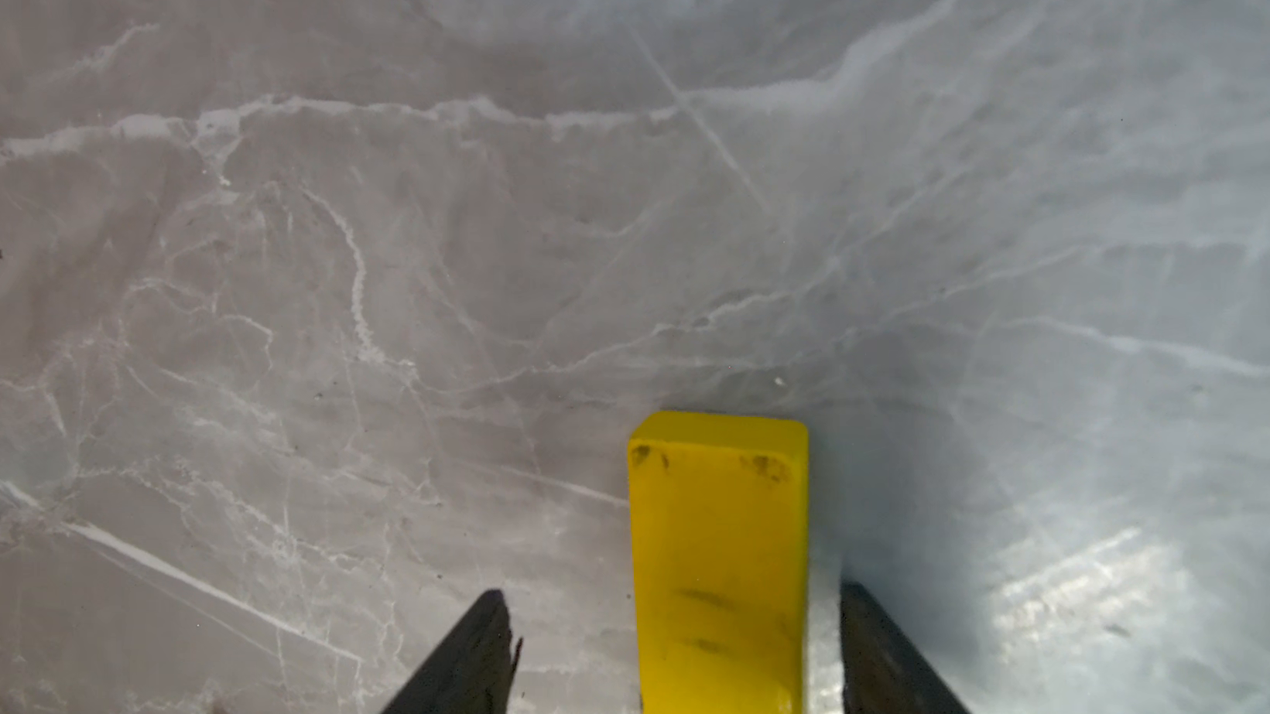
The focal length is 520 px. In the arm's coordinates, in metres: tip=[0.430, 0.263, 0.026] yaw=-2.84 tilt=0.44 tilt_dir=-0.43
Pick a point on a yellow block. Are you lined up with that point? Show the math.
Yellow block: at (720, 592)
Where the gripper would land: (678, 619)
Offset right in the picture ≈ 0.008 m
Offset up in the picture ≈ 0.009 m
Picture right, in the arm's axes = (cos(yaw), sin(yaw)) = (cos(-2.84), sin(-2.84)) = (-0.955, -0.297)
Picture up, in the arm's axes = (-sin(yaw), cos(yaw)) = (0.297, -0.955)
Move = offset right * picture right + offset up * picture up = 0.008 * (-0.955, -0.297) + 0.009 * (0.297, -0.955) = (-0.005, -0.011) m
Goal = tip + move = (0.430, 0.263) + (-0.005, -0.011) = (0.425, 0.252) m
Length of the move = sqrt((-0.005)^2 + (-0.011)^2) = 0.012 m
Lined up (within 0.02 m)? 0.012 < 0.02, so yes
